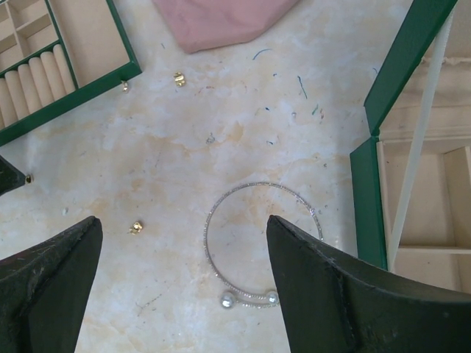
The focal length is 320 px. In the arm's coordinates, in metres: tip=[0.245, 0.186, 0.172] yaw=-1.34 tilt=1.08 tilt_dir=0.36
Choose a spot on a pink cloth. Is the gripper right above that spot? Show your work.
Pink cloth: at (210, 23)
Spot straight below the gripper: (223, 232)
Offset right in the picture ≈ -0.006 m
Offset up in the picture ≈ 0.206 m
Picture right, in the arm's axes = (cos(yaw), sin(yaw)) = (cos(-1.34), sin(-1.34)) = (0.229, -0.973)
Picture up, in the arm's axes = (-sin(yaw), cos(yaw)) = (0.973, 0.229)
Move = offset right × picture right + offset up × picture up = -0.006 × (0.229, -0.973) + 0.206 × (0.973, 0.229) = (0.199, 0.053) m
Target = tip + move = (0.245, 0.186) + (0.199, 0.053) = (0.444, 0.239) m
Length of the move = √(0.199² + 0.053²) = 0.206 m
Lined up (within 0.02 m)? 0.206 ≥ 0.02, so no
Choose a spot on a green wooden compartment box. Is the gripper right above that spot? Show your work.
Green wooden compartment box: at (21, 27)
Spot straight below the gripper: (223, 232)
Offset right in the picture ≈ -0.223 m
Offset up in the picture ≈ 0.230 m
Picture right, in the arm's axes = (cos(yaw), sin(yaw)) = (cos(-1.34), sin(-1.34)) = (0.229, -0.973)
Picture up, in the arm's axes = (-sin(yaw), cos(yaw)) = (0.973, 0.229)
Move = offset right × picture right + offset up × picture up = -0.223 × (0.229, -0.973) + 0.230 × (0.973, 0.229) = (0.173, 0.270) m
Target = tip + move = (0.245, 0.186) + (0.173, 0.270) = (0.418, 0.456) m
Length of the move = √(0.173² + 0.270²) = 0.321 m
Lined up (within 0.02 m)? 0.321 ≥ 0.02, so no
